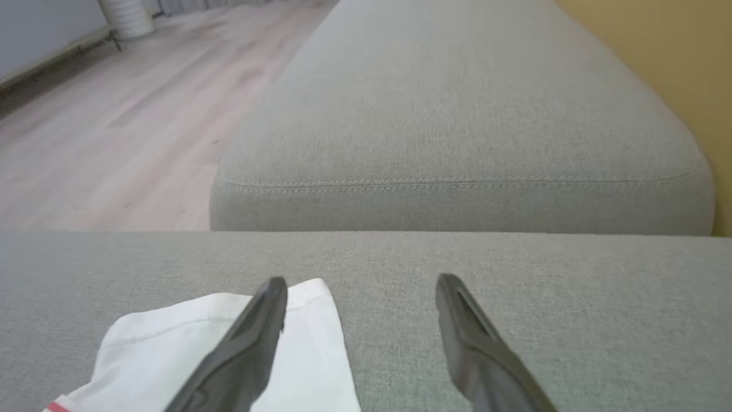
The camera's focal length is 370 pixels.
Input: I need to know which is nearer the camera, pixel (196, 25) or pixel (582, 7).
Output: Pixel (582, 7).
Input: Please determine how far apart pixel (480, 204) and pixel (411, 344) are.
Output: Approximately 23 cm.
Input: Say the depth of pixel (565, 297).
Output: Approximately 20 cm.
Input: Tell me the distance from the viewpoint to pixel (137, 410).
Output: Approximately 15 cm.
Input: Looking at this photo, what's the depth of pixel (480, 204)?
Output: Approximately 37 cm.
